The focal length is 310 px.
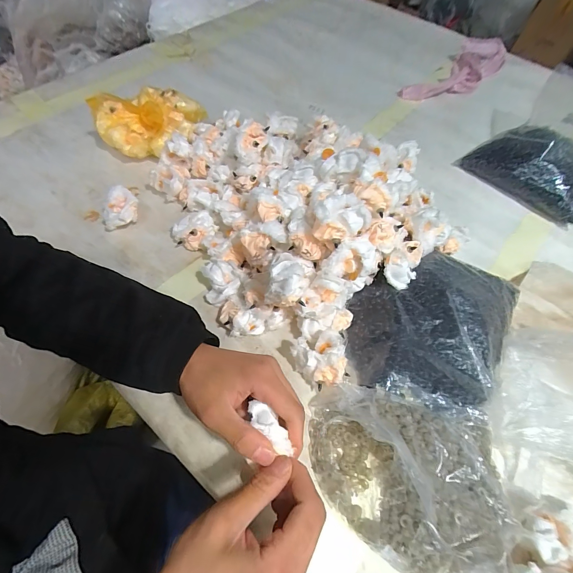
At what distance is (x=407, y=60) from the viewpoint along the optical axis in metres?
0.706

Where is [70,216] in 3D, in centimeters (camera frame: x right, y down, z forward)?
(-30.1, -9.8, 42.6)

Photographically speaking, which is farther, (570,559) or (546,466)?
(546,466)

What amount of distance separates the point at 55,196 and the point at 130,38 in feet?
2.140

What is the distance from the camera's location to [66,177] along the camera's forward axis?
46.2 centimetres

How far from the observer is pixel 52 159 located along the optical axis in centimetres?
48.2

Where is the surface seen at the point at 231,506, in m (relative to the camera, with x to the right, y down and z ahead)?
(-0.038, 0.154, 0.214)

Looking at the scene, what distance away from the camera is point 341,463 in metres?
0.305

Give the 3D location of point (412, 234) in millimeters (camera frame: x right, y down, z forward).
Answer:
(152, -63, 369)

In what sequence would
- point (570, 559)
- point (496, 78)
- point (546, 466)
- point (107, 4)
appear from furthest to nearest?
point (107, 4) > point (496, 78) > point (546, 466) > point (570, 559)

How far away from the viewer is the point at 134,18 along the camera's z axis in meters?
0.795

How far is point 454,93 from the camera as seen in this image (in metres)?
0.656

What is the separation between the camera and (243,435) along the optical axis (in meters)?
0.241

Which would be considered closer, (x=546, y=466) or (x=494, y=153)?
(x=546, y=466)

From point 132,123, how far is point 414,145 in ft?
1.469

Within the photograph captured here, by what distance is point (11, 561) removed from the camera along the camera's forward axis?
0.869ft

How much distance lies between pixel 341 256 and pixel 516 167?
376 millimetres

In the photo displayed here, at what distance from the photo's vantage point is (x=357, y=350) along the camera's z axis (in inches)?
14.22

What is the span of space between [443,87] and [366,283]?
0.540m

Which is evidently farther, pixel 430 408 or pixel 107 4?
pixel 107 4

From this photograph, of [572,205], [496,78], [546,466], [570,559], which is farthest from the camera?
[496,78]

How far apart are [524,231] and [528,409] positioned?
0.301m

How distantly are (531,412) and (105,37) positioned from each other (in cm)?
119.4
